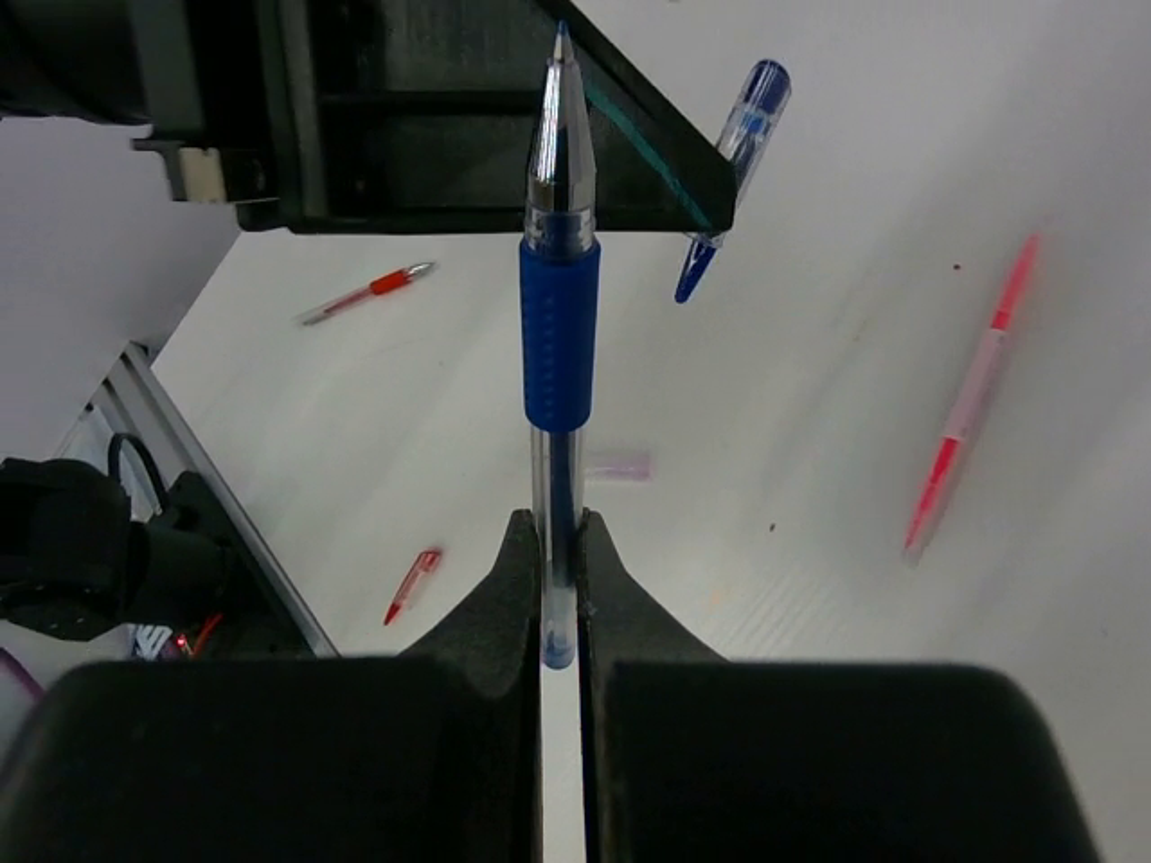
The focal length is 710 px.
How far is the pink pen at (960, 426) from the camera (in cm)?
29.4
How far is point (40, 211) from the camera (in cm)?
57.1
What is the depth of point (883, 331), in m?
0.307
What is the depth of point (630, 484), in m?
0.347
